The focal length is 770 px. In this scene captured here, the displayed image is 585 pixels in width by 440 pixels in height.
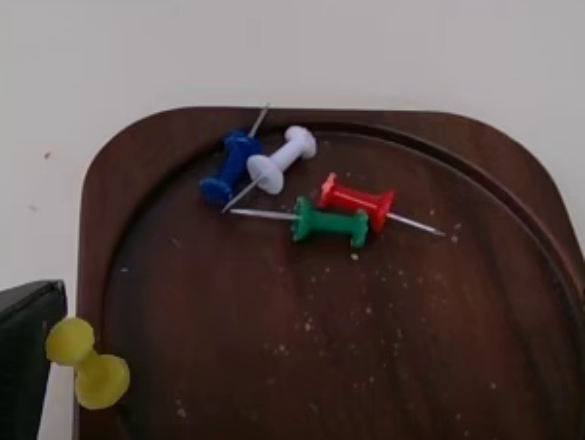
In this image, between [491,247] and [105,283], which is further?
[491,247]

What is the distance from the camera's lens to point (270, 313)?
137mm

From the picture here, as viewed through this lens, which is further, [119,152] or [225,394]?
[119,152]

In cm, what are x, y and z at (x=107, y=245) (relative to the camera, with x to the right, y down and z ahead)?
(-3.4, 0.5, 13.7)

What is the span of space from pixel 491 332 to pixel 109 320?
0.070 m

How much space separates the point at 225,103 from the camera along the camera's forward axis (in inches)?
6.80

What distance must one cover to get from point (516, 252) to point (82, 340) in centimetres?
9.2

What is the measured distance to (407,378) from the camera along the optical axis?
0.136 metres

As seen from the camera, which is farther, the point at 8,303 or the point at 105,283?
the point at 105,283

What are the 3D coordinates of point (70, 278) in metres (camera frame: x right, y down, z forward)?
(-0.042, 0.011, 0.142)

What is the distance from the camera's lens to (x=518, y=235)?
157 millimetres

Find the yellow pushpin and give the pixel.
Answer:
(88,365)

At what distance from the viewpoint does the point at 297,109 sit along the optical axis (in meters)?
0.162

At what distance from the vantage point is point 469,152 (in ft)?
0.542

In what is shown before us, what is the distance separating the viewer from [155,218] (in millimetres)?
143

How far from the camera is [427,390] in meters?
0.135

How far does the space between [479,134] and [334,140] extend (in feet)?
0.108
